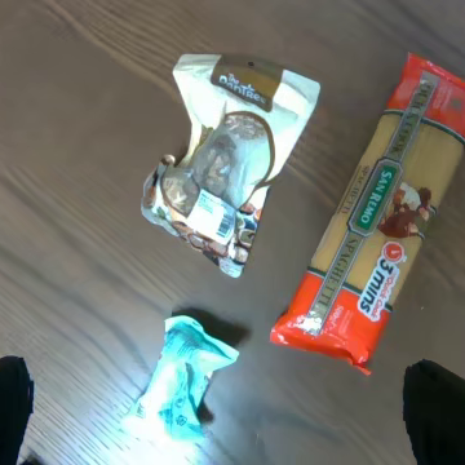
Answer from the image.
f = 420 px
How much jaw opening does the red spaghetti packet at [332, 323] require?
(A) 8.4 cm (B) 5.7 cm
(A)
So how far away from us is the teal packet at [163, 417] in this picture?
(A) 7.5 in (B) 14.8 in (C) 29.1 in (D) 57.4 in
(B)
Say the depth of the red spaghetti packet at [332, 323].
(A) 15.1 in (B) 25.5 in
(A)
